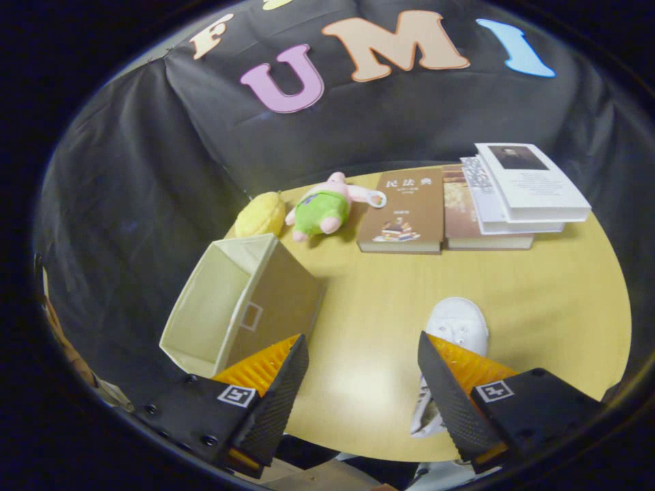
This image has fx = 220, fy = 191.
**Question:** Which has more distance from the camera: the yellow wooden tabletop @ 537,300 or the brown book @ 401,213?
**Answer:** the brown book

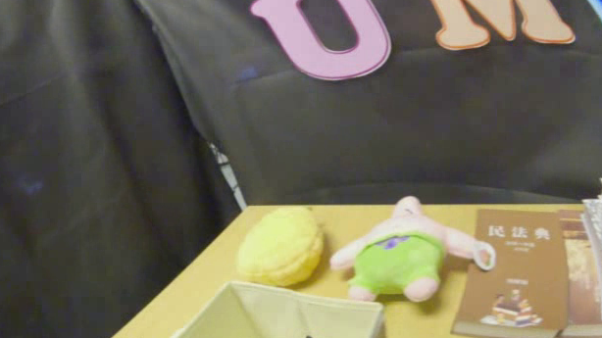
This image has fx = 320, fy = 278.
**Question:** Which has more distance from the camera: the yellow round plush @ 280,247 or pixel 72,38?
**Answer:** pixel 72,38

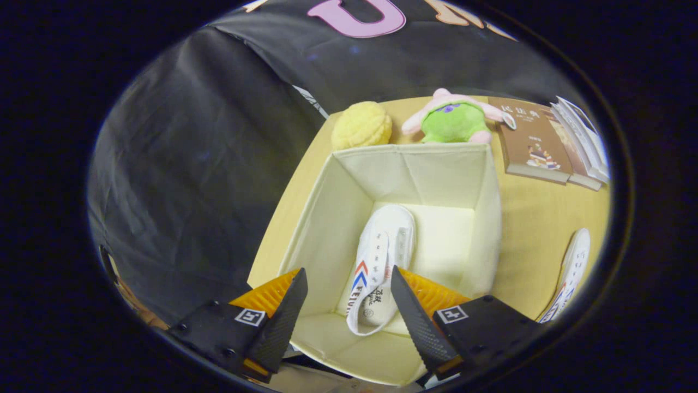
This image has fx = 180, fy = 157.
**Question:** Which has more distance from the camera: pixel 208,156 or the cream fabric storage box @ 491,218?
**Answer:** pixel 208,156

